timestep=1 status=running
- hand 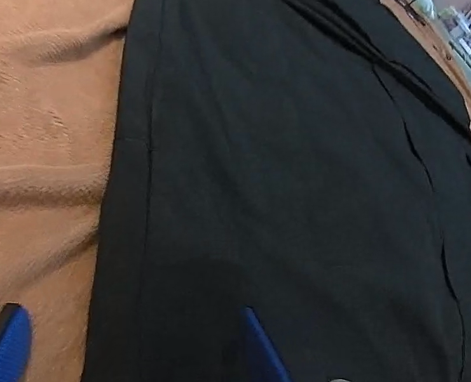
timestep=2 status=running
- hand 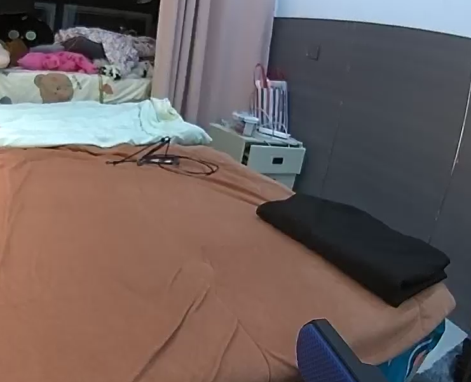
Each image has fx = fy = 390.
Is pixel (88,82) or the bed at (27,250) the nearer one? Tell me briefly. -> The nearer one is the bed at (27,250).
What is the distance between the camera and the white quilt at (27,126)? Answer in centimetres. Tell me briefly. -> About 120.3 centimeters from the camera.
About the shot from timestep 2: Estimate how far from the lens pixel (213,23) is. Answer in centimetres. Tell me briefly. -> Roughly 196.8 centimeters.
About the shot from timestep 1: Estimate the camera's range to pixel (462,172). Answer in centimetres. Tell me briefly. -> Approximately 42.2 centimeters.
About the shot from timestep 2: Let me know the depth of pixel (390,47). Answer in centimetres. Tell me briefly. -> The depth is 166.2 centimeters.
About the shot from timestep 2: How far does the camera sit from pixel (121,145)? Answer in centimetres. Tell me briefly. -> Somewhere near 129.4 centimeters.
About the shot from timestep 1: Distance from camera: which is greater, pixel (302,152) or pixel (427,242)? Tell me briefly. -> Pixel (427,242).
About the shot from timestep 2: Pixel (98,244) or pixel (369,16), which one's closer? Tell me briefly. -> It looks like pixel (98,244) is nearer.
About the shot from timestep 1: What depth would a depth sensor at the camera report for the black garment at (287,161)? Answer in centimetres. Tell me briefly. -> It's about 20.8 centimeters away.
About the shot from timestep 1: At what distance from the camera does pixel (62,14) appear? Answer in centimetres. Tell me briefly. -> That's 18.4 centimeters.
